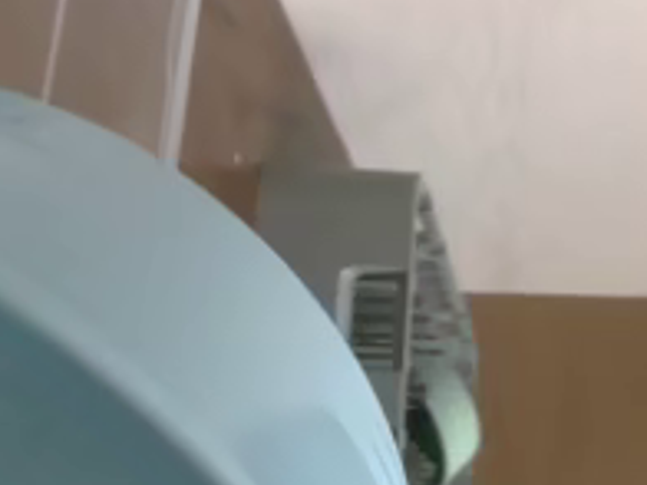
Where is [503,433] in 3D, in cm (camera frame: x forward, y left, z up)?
(121.7, -21.0, -22.2)

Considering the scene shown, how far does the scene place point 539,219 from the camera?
105.7cm

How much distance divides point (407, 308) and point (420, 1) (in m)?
0.211

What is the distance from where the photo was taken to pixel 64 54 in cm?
43.5

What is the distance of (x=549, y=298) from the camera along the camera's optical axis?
4.136ft

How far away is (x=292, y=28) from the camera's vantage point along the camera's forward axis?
2.496 ft

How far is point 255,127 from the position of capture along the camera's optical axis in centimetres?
68.7

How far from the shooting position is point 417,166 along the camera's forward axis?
96.3 centimetres

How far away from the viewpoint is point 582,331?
4.055ft

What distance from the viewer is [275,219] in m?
0.682

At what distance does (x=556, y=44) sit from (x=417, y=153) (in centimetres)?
21.2

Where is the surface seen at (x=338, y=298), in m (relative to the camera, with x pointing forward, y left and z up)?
(0.655, -0.011, -0.035)

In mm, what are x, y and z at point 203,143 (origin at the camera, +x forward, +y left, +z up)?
(592, 63, 52)

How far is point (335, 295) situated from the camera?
0.656m
